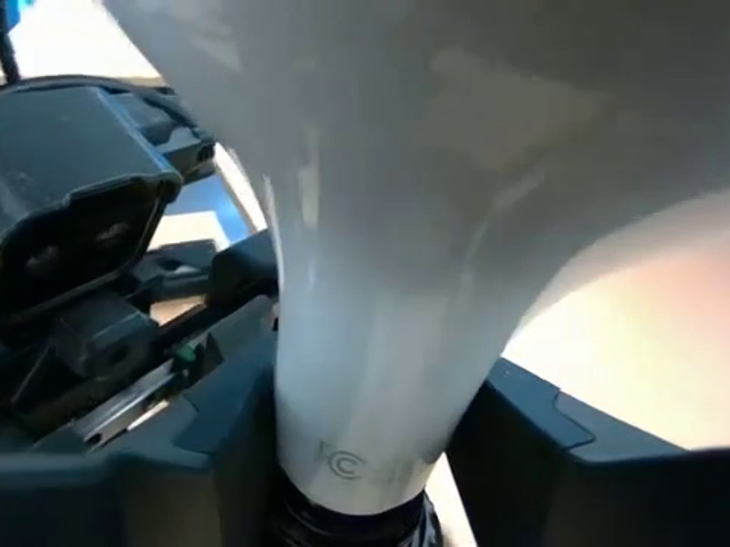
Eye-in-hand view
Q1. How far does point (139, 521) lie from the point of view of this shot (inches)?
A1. 1.6in

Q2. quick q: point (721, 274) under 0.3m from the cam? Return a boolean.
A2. false

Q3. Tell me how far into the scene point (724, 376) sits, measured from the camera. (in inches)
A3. 19.0in

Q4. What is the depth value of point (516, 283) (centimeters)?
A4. 6.5cm

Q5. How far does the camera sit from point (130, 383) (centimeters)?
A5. 13.1cm

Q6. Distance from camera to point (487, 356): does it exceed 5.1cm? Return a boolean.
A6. true

